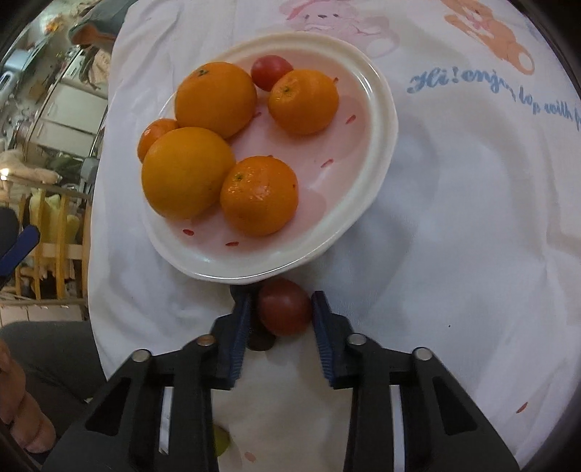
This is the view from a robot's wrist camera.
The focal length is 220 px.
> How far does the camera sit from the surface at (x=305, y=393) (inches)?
Around 4.5 inches
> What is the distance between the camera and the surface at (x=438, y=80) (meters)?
Around 0.086 meters
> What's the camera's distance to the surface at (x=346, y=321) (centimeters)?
Around 9.2 centimeters
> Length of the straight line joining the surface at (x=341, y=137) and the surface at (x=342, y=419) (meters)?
Around 0.170 meters
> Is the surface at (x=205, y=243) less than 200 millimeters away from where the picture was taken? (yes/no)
Yes
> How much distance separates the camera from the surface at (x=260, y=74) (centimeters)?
Around 12.5 centimeters
